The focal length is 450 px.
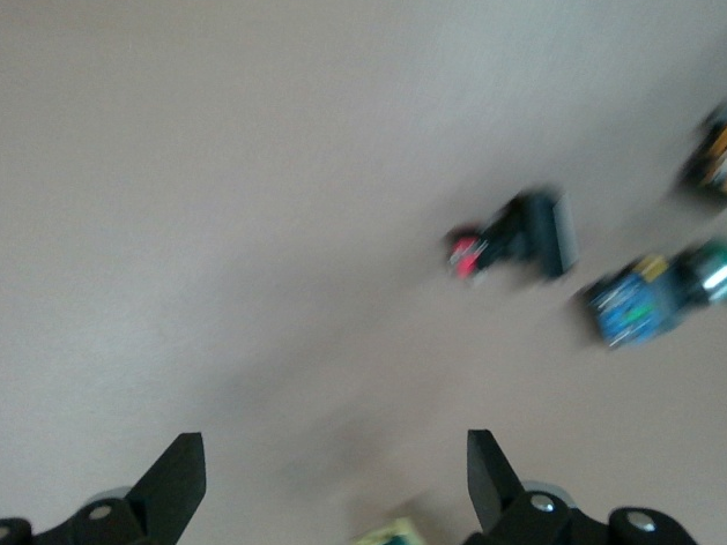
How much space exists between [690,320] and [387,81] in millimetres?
236

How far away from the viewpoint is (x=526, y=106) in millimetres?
256

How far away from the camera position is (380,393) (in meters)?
0.30

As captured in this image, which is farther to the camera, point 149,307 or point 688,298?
point 149,307

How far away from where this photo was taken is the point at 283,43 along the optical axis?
0.26 meters

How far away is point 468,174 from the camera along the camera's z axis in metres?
0.27

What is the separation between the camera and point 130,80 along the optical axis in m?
0.27

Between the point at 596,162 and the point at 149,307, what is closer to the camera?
the point at 596,162

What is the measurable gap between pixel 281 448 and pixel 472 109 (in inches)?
9.99

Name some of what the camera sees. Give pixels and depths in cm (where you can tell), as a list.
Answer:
- pale yellow-green fragment (386, 537)
- blue-bodied button (640, 307): 24.5 cm

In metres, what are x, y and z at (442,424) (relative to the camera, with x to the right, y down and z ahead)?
(0.053, 0.102, 0.299)

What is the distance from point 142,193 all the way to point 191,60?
8.6 centimetres

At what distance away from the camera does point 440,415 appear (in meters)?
0.30

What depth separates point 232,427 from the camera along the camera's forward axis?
12.18 inches

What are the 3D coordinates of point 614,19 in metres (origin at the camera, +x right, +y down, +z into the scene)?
(0.138, -0.140, 0.244)

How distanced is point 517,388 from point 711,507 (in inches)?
6.27

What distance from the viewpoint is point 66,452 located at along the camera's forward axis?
1.055 feet

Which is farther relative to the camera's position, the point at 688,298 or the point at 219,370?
the point at 219,370
